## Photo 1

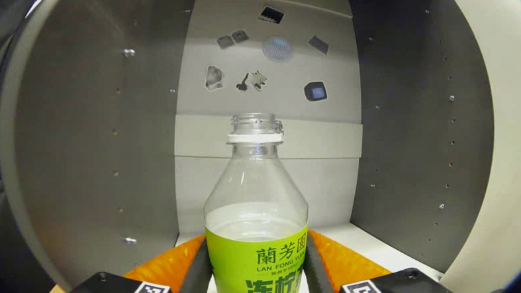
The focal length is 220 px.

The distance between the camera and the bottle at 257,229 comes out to 99 millimetres.
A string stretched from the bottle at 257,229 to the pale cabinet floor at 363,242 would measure 301 millimetres.
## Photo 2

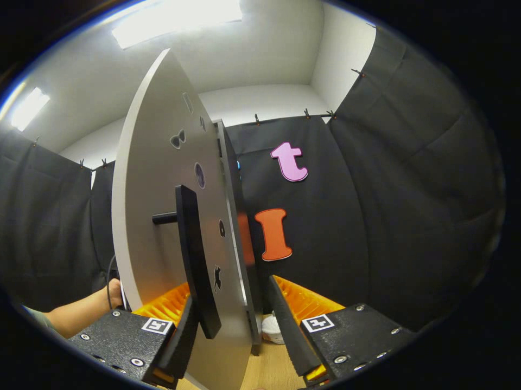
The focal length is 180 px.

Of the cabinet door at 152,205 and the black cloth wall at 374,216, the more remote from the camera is the black cloth wall.
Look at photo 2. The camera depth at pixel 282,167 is 1053 millimetres.
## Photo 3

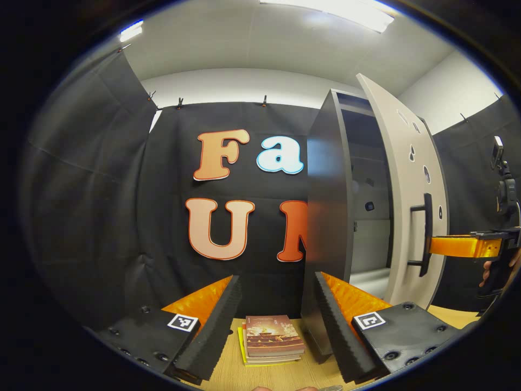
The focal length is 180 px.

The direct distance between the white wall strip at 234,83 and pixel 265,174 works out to 1498 millimetres.
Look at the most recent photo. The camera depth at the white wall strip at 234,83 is 1494 millimetres.
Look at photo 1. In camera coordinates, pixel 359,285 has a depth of 65 millimetres.
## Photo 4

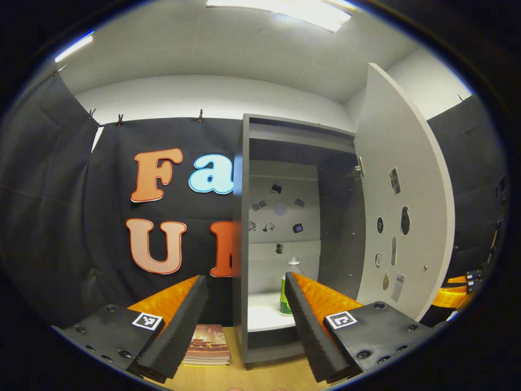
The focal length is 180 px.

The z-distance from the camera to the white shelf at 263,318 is 381 millimetres.
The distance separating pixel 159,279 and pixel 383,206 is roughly 925 millimetres.
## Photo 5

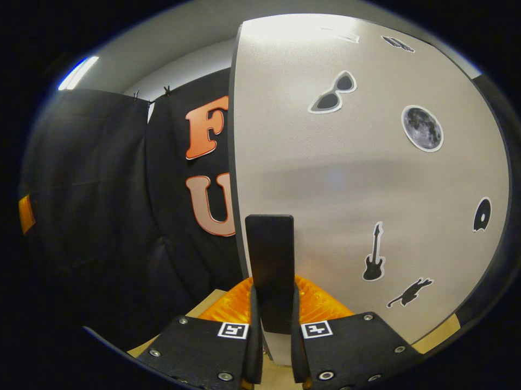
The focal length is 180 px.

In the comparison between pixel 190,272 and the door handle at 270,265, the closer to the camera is the door handle at 270,265.
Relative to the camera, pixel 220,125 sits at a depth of 637 millimetres.
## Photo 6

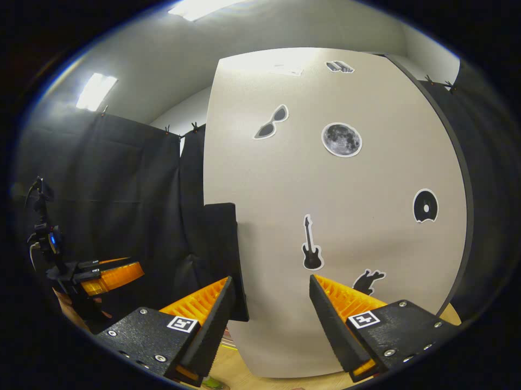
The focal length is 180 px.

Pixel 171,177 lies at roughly 1036 millimetres from the camera.
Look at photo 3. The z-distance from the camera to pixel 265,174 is 760 millimetres.
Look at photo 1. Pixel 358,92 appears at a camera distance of 354 millimetres.
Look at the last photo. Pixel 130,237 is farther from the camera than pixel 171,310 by 800 millimetres.
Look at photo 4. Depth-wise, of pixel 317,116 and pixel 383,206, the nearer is pixel 383,206.
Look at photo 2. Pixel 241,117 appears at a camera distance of 1733 millimetres.
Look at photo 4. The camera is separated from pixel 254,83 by 1530 millimetres.
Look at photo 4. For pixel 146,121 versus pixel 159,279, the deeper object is pixel 146,121.
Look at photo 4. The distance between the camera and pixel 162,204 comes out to 693 millimetres.
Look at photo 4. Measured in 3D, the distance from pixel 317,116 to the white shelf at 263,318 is 1995 millimetres.
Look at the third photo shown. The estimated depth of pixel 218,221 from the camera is 713 millimetres.
